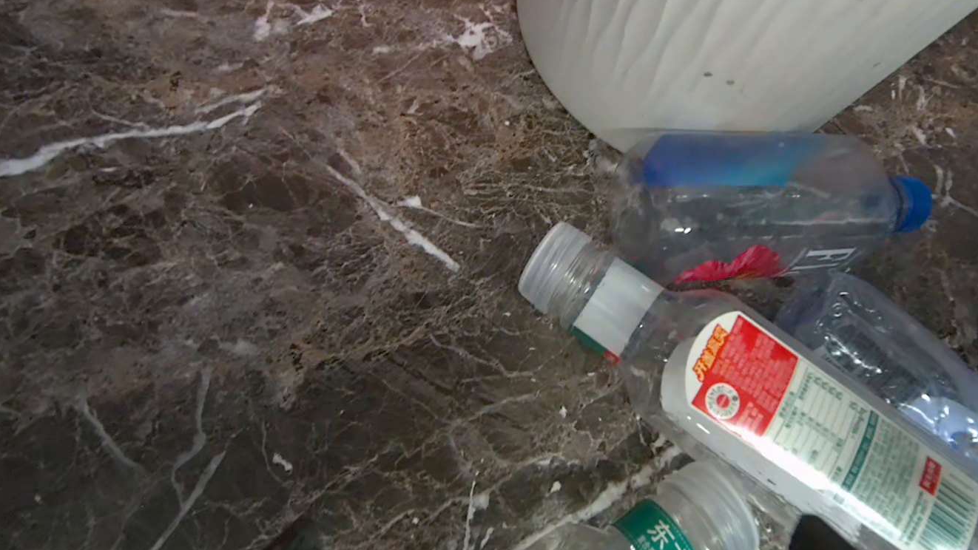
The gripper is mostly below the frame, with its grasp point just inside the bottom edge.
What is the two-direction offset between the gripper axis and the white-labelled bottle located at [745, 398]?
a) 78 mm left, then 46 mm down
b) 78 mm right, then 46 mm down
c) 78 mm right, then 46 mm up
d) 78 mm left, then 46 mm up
b
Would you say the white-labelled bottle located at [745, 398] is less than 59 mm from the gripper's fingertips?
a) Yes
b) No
b
